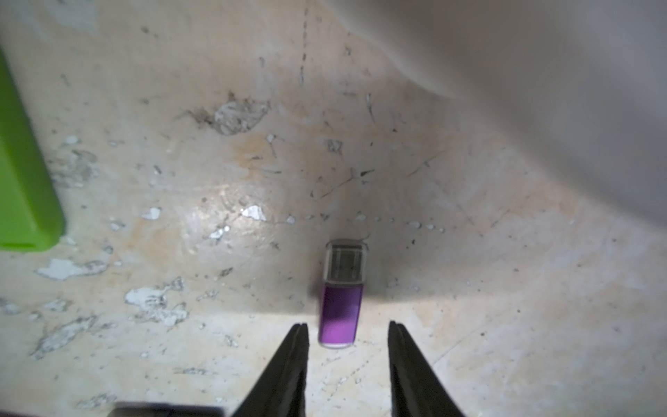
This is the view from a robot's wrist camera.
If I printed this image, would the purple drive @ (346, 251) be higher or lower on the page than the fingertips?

Higher.

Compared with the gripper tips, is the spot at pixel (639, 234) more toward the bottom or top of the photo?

Top.

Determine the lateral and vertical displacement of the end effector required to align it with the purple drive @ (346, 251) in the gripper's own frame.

Right by 0.1 in and up by 1.4 in.

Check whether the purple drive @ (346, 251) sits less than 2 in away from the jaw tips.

Yes.

